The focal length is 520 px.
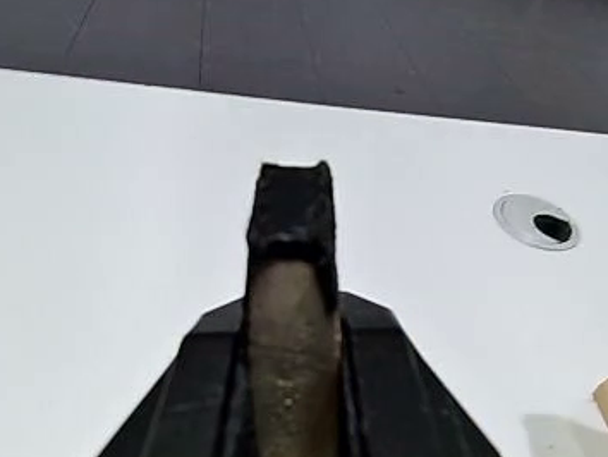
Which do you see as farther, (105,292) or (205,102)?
(205,102)

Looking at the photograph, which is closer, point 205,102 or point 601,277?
point 601,277

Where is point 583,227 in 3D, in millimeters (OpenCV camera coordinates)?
(210, -1, 384)

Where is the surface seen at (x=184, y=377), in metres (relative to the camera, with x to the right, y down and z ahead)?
(-0.016, 0.020, 0.068)

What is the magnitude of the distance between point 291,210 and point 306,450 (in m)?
0.034

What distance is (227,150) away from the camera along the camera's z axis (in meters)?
0.400

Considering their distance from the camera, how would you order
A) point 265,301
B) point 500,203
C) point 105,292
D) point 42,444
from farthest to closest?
point 500,203, point 105,292, point 42,444, point 265,301

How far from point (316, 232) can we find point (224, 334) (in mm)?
23

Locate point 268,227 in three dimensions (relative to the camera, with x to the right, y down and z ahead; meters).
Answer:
(-0.004, 0.000, 0.067)

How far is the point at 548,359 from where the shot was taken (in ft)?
0.895

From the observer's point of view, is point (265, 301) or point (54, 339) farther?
point (54, 339)

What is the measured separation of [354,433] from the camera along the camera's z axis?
0.195 feet

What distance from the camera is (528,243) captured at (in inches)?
14.08

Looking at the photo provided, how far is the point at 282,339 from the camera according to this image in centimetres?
6.7

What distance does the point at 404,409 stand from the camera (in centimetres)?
6.1

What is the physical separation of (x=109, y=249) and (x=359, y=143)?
22.3cm

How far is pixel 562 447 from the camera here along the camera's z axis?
22.9 centimetres

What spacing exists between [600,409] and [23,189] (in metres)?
0.352

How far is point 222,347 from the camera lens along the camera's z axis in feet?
0.242

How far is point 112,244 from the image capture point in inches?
12.01

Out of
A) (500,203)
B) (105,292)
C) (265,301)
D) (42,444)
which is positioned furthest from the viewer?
(500,203)

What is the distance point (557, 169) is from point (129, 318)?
37.4 centimetres

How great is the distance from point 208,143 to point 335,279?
13.91 inches
